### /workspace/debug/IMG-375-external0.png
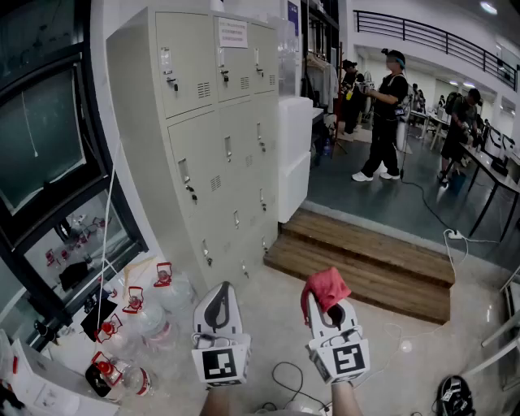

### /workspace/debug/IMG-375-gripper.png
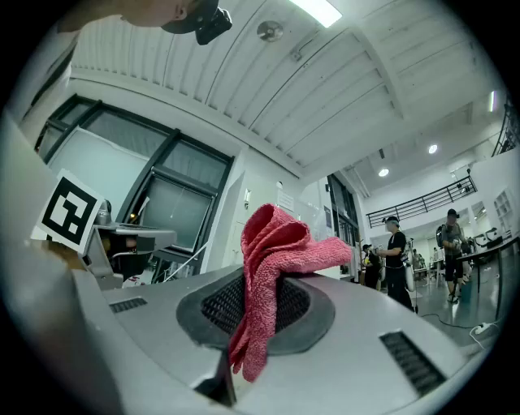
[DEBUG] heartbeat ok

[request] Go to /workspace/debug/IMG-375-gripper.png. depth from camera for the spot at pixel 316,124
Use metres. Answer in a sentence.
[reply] That's 1.43 m.
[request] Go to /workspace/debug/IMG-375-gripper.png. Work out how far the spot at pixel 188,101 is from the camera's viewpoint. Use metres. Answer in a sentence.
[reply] I'd say 1.24 m.
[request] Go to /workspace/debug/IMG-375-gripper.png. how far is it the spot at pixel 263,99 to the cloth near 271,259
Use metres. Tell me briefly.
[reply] Somewhere around 1.81 m.
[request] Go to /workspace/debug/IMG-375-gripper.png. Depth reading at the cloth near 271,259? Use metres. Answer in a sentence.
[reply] The cloth near 271,259 sits about 0.08 m away.
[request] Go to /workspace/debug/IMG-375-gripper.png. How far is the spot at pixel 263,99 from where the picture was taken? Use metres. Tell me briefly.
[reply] 1.26 m from the camera.
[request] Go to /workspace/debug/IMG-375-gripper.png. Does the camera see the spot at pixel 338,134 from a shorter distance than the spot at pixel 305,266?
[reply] nope
